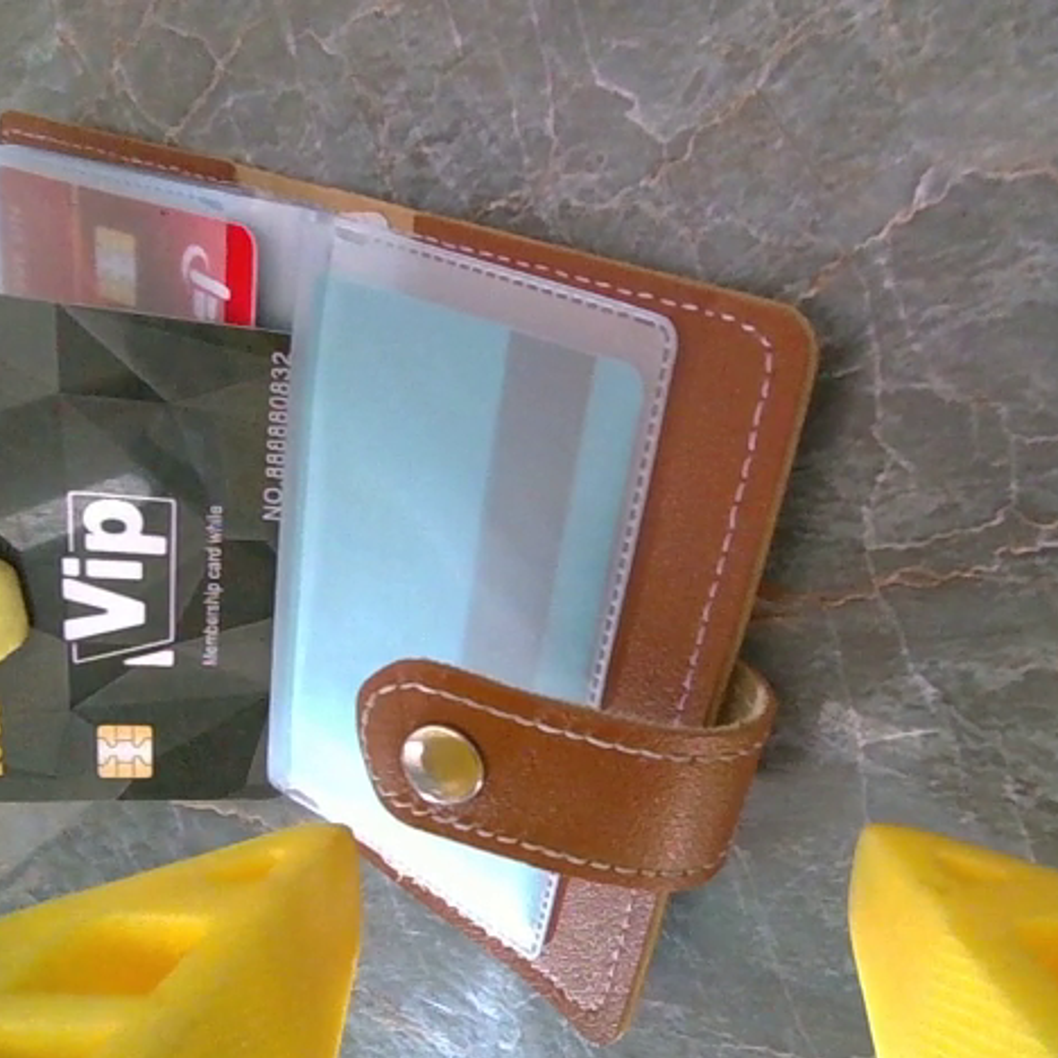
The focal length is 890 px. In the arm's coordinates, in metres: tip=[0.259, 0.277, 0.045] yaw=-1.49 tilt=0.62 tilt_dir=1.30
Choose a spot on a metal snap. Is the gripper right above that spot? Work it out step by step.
Metal snap: at (441, 765)
Where the gripper would land: (622, 853)
Error right in the image ≈ -0.018 m
Error up in the image ≈ 0.010 m
Image right, in the arm's axes = (cos(yaw), sin(yaw)) = (cos(-1.49), sin(-1.49)) = (0.081, -0.997)
Image up, in the arm's axes = (-sin(yaw), cos(yaw)) = (0.997, 0.081)
Move = error right × image right + error up × image up = -0.018 × (0.081, -0.997) + 0.010 × (0.997, 0.081) = (0.009, 0.019) m
Goal = tip + move = (0.259, 0.277) + (0.009, 0.019) = (0.268, 0.296) m
Distance to move = √(0.009² + 0.019²) = 0.021 m
Lined up (within 0.02 m)? 0.021 ≥ 0.02, so no
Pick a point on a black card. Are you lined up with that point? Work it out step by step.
Black card: at (98, 566)
Where the gripper would land: (622, 853)
Error right in the image ≈ -0.091 m
Error up in the image ≈ 0.019 m
Image right, in the arm's axes = (cos(yaw), sin(yaw)) = (cos(-1.49), sin(-1.49)) = (0.081, -0.997)
Image up, in the arm's axes = (-sin(yaw), cos(yaw)) = (0.997, 0.081)
Move = error right × image right + error up × image up = -0.091 × (0.081, -0.997) + 0.019 × (0.997, 0.081) = (0.012, 0.092) m
Goal = tip + move = (0.259, 0.277) + (0.012, 0.092) = (0.271, 0.369) m
Distance to move = √(0.012² + 0.092²) = 0.093 m
Lined up (within 0.02 m)? 0.093 ≥ 0.02, so no
